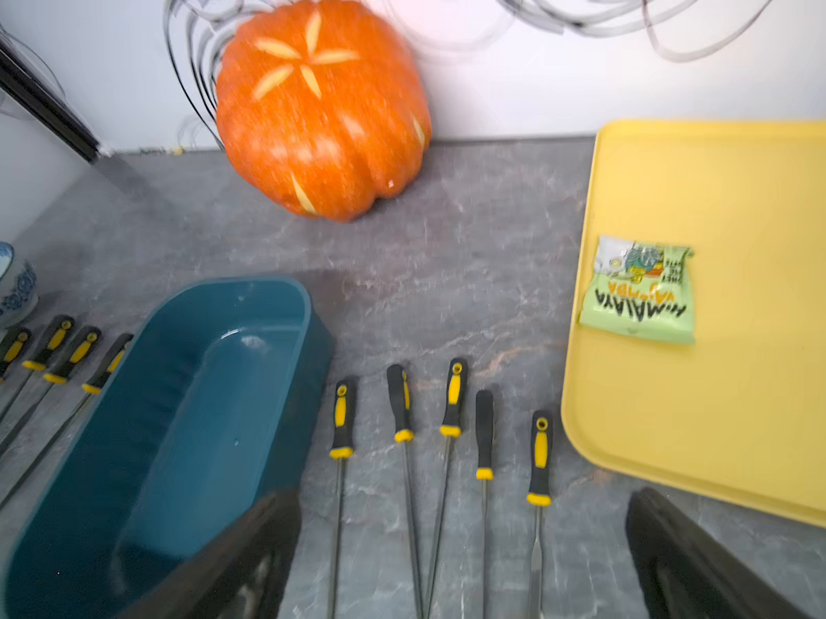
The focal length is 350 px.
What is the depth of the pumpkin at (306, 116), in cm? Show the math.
Real size ≈ 20.9 cm
Edge pixels: (224, 146), (418, 76)
Apparent size = sqrt((418 - 224)^2 + (146 - 76)^2) = 206 px
Depth = focal length * real size / apparent size = 350 * 20.9 / 206 = 35.5 cm
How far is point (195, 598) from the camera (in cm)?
6.1
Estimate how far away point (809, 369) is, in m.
0.26
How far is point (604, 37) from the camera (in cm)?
38.8
